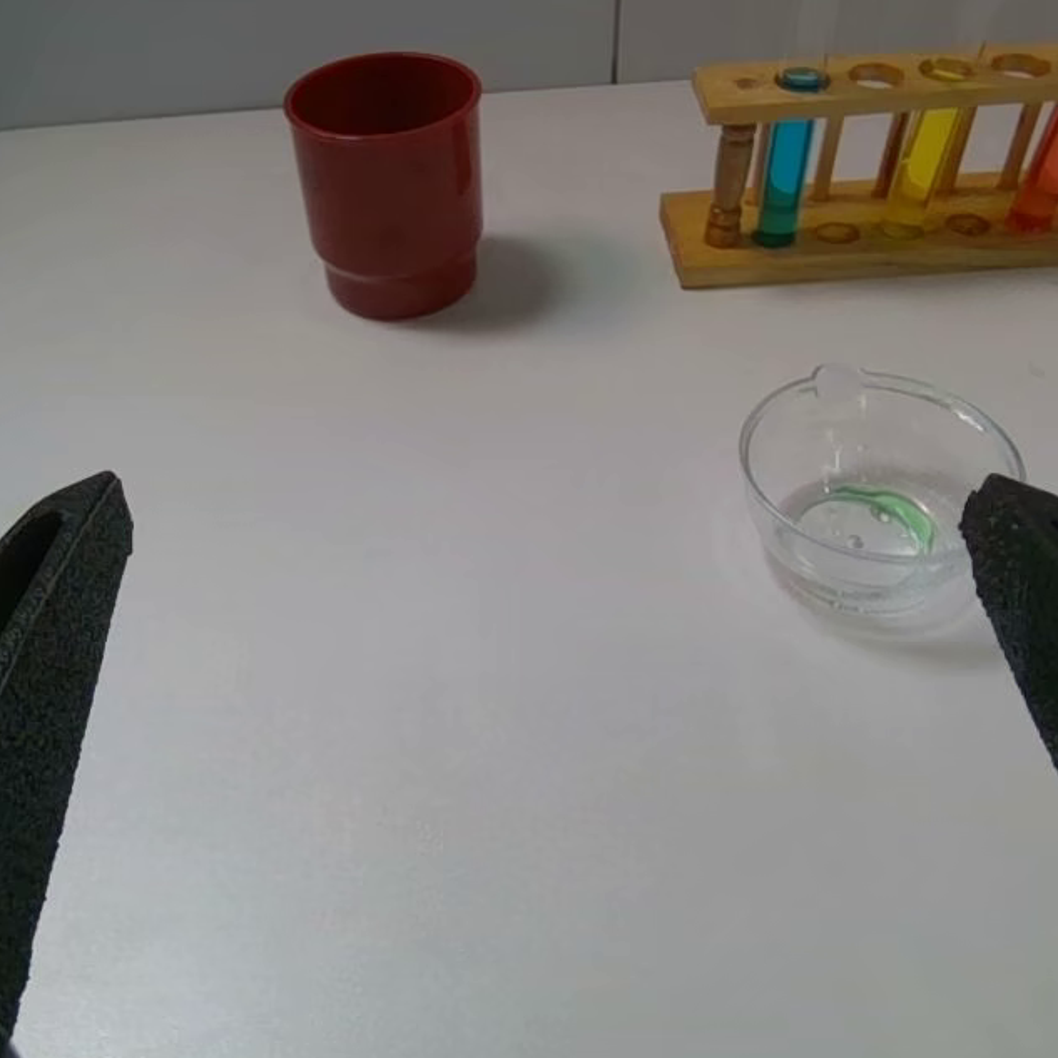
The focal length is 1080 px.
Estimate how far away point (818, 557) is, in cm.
34.8
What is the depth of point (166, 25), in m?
0.610
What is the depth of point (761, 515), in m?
0.349
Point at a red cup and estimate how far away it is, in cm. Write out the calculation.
Location: (383, 107)
Opposite edges: (382, 54), (382, 318)
Apparent size = 318 − 54 = 264 px
True size ≈ 11.5 cm
Depth = focal length × true size / apparent size = 1080 × 11.5 / 264 = 47.0 cm
